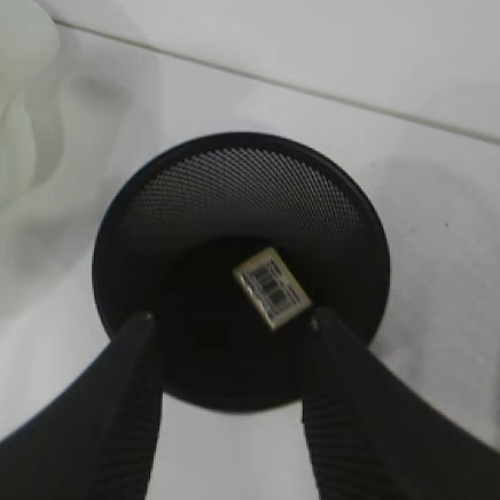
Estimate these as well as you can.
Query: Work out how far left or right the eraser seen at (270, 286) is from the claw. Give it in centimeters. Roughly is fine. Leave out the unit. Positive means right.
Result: 2
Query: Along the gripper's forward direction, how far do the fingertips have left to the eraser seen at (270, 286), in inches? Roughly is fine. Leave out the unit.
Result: 4
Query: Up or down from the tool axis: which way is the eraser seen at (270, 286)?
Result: down
